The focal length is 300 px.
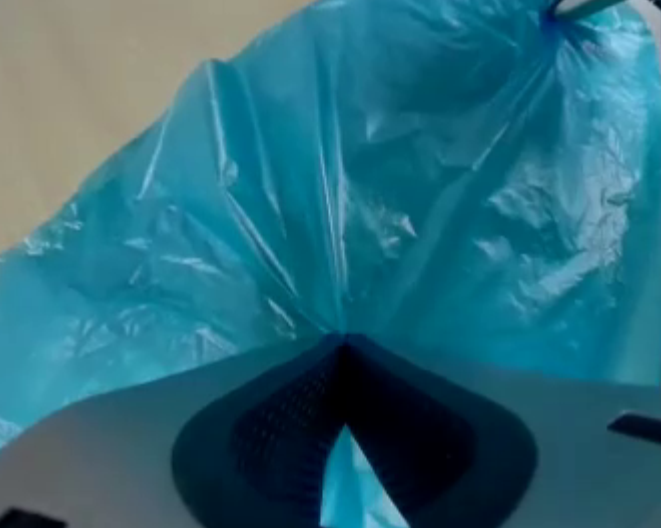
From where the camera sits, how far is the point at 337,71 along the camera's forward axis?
0.496 ft

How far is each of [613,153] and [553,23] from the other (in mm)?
131

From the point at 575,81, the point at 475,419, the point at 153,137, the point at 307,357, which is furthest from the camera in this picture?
the point at 575,81

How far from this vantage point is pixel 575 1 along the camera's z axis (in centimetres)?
13.8

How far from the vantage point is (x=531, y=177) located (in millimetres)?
150

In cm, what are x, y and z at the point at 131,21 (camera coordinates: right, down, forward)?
(-15.4, -16.7, 15.5)

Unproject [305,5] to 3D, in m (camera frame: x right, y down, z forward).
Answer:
(-0.021, -0.179, 0.162)

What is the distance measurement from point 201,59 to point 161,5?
0.086 m

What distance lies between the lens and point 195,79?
14.4 centimetres

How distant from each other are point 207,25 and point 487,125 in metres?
0.196

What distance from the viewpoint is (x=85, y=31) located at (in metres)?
0.152

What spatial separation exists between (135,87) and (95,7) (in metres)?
0.133

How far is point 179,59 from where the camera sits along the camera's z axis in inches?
5.81

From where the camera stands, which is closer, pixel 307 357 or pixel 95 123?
pixel 307 357

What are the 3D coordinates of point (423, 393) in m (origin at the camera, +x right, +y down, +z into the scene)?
(0.023, 0.034, 0.076)

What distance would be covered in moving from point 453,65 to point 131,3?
25.7 cm

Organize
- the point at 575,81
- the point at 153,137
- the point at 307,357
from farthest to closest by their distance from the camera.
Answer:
1. the point at 575,81
2. the point at 153,137
3. the point at 307,357

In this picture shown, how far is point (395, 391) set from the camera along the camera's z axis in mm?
87

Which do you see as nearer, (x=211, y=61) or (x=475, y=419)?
(x=475, y=419)

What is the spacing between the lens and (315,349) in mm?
108

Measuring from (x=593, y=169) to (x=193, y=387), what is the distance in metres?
0.236

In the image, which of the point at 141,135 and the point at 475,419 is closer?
the point at 475,419

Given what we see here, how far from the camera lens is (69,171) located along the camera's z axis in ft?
0.428
